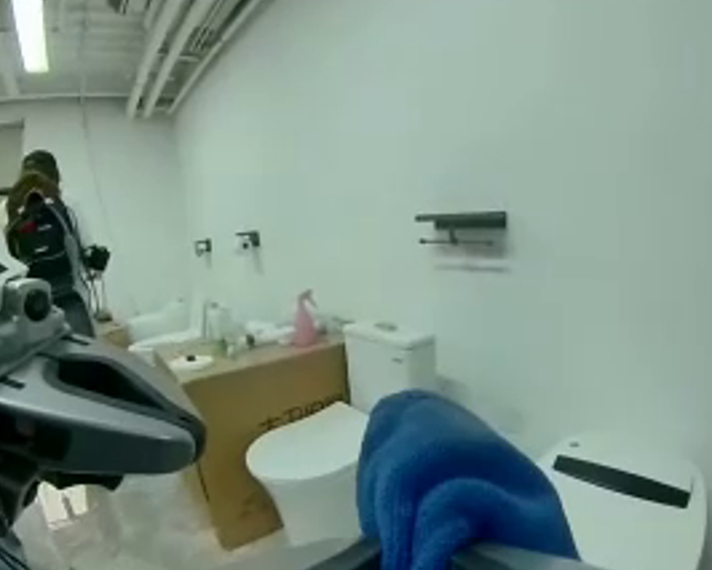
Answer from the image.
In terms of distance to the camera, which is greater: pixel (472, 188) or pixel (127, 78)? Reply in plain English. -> pixel (127, 78)
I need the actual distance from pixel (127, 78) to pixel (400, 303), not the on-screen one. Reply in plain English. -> That's roughly 409 centimetres.
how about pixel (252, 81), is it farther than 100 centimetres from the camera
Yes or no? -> Yes.
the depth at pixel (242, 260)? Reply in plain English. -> Close to 300 centimetres.
